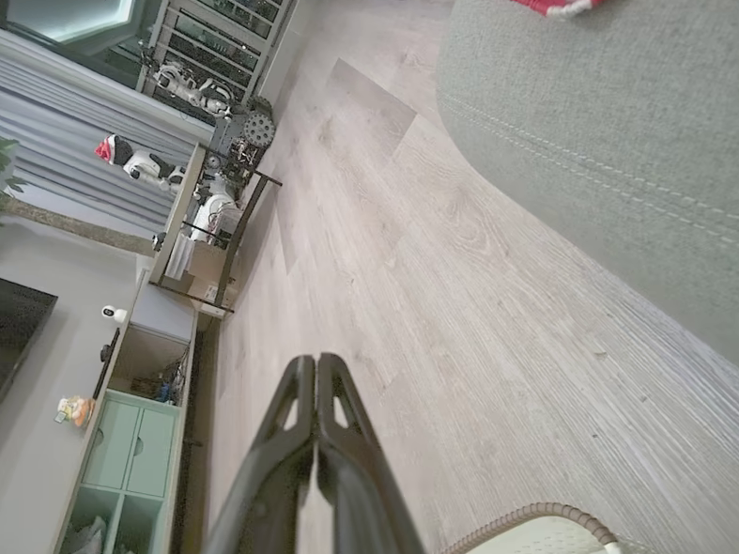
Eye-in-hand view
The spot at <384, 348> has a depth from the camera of 993mm.
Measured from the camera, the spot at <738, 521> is 415mm away.
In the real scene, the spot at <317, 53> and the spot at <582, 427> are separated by 2601mm, point to point.
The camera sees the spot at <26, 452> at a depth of 1687mm.
